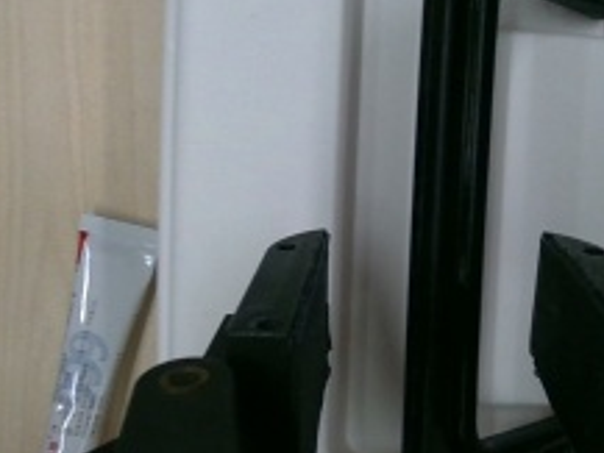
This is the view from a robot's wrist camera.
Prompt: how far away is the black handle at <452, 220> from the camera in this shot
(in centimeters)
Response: That's 10.1 centimeters.

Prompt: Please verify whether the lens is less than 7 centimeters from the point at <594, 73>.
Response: No

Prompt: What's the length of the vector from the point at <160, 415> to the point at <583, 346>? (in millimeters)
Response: About 54 millimeters.

